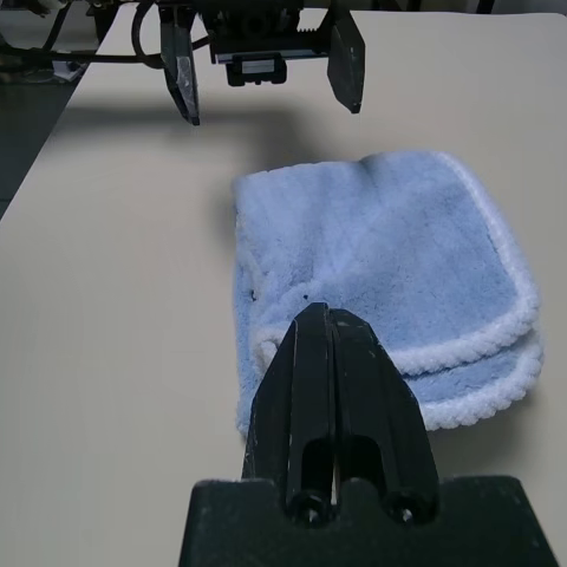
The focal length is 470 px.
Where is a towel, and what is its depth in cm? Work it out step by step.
Position in the image: (397, 239)
Edges: (234, 296), (535, 287)
Apparent span = √((535 − 234)² + (296 − 287)²) = 301 px
Real span ≈ 13.1 cm
Distance = focal length × real span ÷ apparent span = 470 × 13.1 ÷ 301 = 20.5 cm
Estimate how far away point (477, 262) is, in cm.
19.7
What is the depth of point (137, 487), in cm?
16.6
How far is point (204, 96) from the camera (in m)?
0.396
